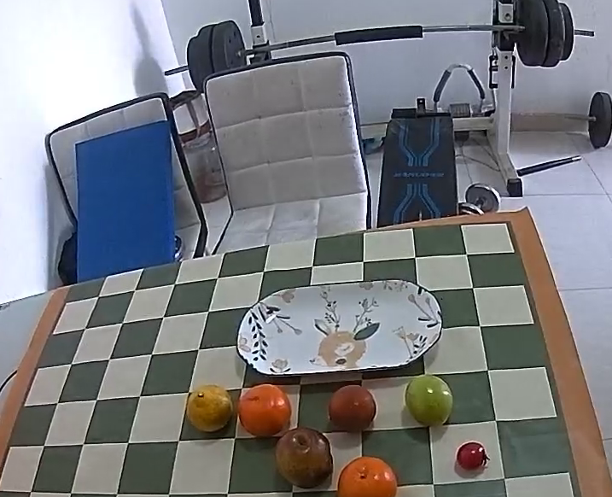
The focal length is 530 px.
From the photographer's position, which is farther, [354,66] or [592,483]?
[354,66]

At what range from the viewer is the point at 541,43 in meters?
1.830

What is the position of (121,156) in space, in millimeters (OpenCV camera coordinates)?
(-539, -289, 1468)

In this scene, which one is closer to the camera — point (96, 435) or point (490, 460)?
point (490, 460)

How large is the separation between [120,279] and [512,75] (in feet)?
6.073

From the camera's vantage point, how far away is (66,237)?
157.8cm

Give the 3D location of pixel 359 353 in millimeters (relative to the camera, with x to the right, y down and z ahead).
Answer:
(75, 147, 729)

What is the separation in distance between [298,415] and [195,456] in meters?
0.156

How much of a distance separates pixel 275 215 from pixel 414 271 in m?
0.791

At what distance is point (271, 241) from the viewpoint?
148.2 cm

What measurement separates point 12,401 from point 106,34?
1.514 meters

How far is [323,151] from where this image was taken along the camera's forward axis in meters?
1.506

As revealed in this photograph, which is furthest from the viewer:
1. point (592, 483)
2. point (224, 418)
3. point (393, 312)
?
point (393, 312)

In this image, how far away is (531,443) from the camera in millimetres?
571

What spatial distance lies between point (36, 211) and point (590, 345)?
5.771 ft

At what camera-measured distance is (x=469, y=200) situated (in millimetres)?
2024

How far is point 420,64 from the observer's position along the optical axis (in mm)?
2420

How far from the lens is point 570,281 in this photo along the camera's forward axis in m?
1.697

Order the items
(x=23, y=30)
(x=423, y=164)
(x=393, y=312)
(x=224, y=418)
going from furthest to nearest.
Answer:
(x=423, y=164), (x=23, y=30), (x=393, y=312), (x=224, y=418)

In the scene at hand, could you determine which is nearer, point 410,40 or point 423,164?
point 423,164

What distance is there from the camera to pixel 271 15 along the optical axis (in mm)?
2154

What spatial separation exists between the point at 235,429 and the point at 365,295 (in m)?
0.280

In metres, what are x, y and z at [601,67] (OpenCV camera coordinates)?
(1.400, -1.016, 2.273)
